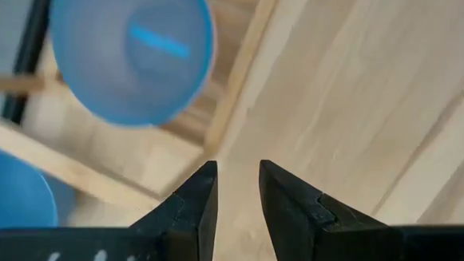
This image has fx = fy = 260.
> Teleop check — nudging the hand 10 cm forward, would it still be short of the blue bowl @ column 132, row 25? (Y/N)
Y
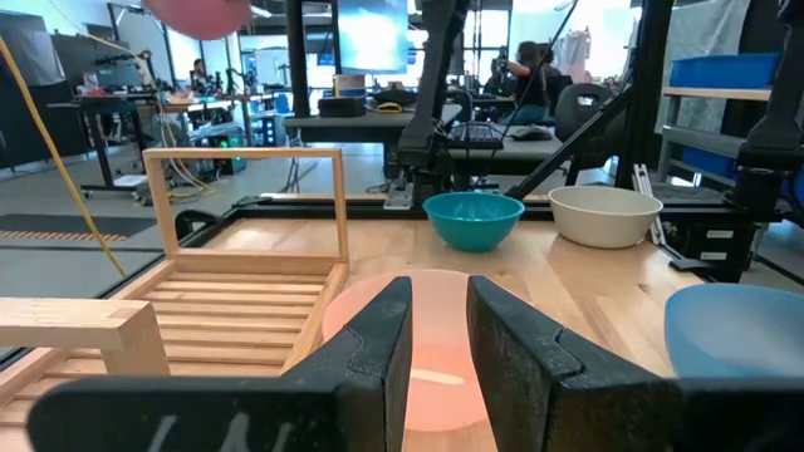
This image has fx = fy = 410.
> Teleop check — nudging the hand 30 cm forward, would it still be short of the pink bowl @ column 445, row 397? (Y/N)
N
